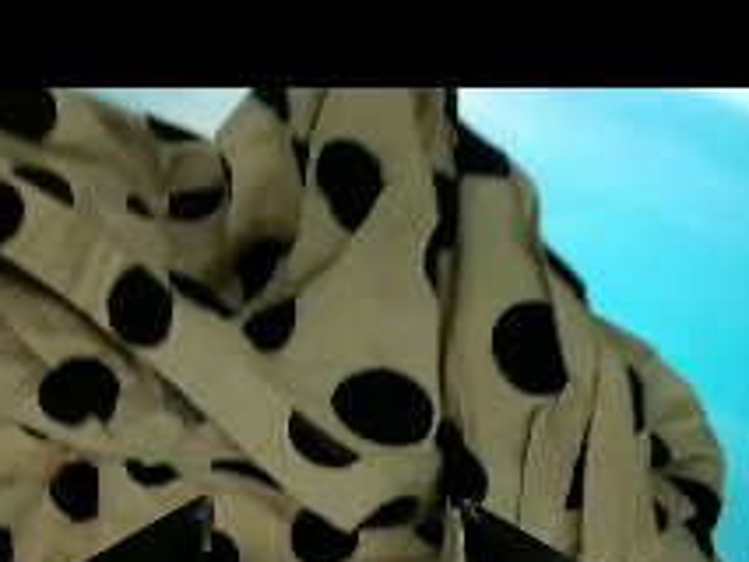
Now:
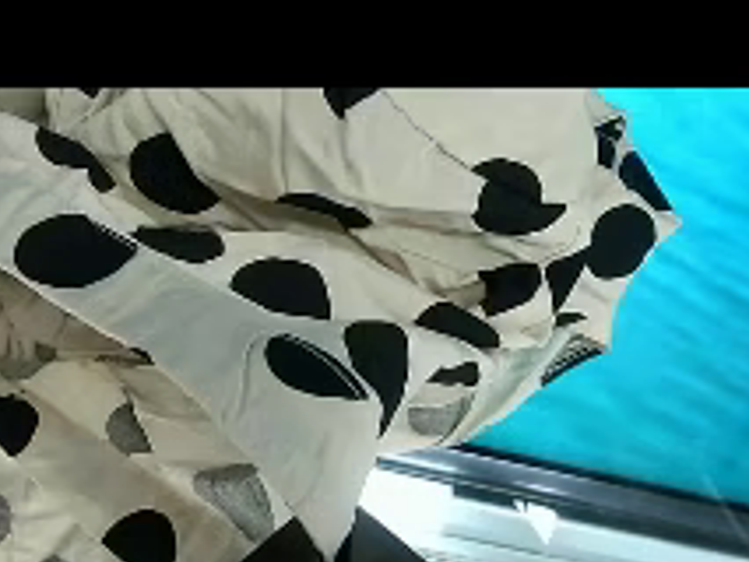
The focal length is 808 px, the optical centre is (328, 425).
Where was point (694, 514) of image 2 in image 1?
out of view
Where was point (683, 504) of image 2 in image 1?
out of view
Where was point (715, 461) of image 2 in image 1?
out of view
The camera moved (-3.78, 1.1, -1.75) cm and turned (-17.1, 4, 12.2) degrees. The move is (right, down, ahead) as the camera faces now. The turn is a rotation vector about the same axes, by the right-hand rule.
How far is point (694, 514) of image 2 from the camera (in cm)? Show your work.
In image 1: out of view, so can't triangulate
Estimated depth ≈ 38.4 cm
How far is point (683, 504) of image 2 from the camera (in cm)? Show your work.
In image 1: out of view, so can't triangulate
Estimated depth ≈ 38.1 cm
